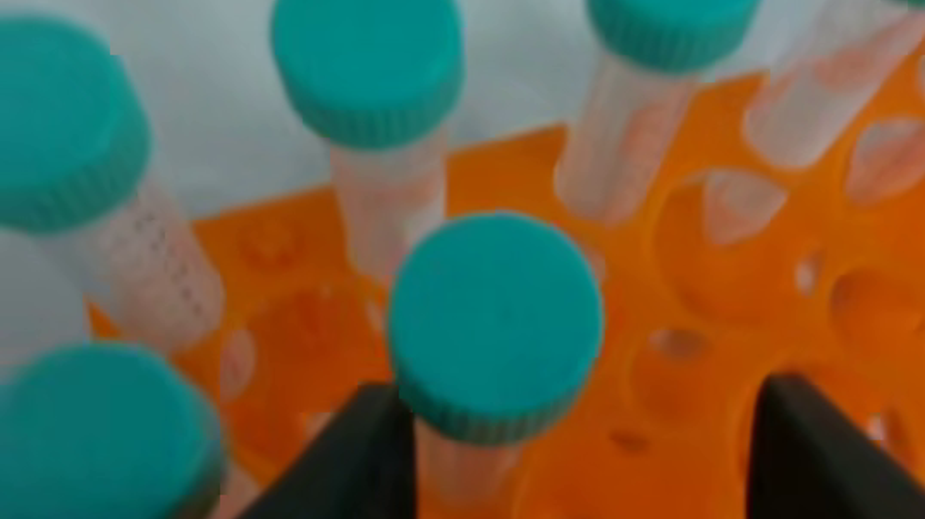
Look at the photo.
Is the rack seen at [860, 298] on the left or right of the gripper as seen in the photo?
right
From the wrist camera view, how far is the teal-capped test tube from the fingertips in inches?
1.6 inches
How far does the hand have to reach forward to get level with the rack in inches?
2.3 inches
